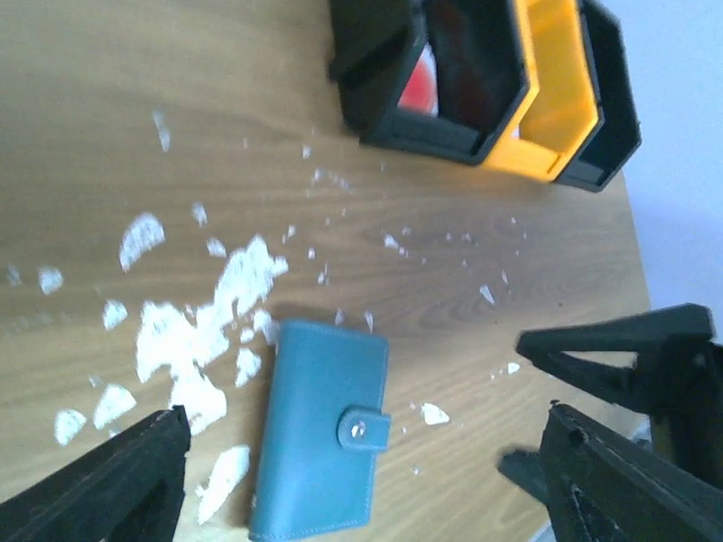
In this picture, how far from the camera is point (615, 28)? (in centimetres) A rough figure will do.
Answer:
47 cm
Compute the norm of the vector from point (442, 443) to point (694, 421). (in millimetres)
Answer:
161 mm
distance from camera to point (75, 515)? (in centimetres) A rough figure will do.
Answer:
6 cm
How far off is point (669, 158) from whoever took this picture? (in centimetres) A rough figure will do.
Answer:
65 cm
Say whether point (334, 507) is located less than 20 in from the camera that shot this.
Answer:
yes
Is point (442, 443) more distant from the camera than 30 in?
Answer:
no
